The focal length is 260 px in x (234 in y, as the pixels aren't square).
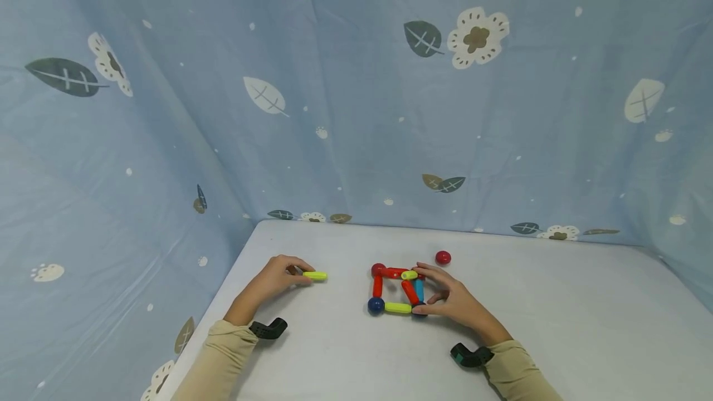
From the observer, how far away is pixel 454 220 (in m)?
0.64

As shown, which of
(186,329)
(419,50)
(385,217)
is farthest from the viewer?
(385,217)

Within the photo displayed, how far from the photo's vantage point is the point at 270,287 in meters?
0.47

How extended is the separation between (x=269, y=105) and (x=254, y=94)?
3.1 cm

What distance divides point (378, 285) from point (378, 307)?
47 millimetres

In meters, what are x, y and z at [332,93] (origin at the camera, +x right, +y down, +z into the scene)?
(-0.045, -0.198, 0.430)

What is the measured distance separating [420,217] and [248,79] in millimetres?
483

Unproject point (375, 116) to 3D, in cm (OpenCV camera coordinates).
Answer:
(2.7, -16.0, 44.2)

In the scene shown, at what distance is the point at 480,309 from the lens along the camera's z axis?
1.484 ft

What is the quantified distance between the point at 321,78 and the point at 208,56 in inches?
7.55

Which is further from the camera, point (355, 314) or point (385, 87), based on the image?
point (355, 314)

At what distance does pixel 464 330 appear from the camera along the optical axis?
1.596 ft

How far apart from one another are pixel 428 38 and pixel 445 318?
531 mm

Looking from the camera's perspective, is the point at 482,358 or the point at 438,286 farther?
the point at 438,286

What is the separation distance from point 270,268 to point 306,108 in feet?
1.11

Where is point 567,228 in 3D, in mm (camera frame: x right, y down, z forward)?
(505, 75, 626)

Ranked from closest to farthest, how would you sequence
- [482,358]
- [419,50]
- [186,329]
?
1. [419,50]
2. [482,358]
3. [186,329]

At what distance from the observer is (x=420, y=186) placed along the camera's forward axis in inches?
21.77

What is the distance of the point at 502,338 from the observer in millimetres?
420

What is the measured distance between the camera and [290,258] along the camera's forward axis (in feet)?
1.75

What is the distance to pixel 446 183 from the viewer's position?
54.0 cm

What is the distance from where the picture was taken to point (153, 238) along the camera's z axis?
0.40 meters

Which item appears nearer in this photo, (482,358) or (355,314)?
(482,358)
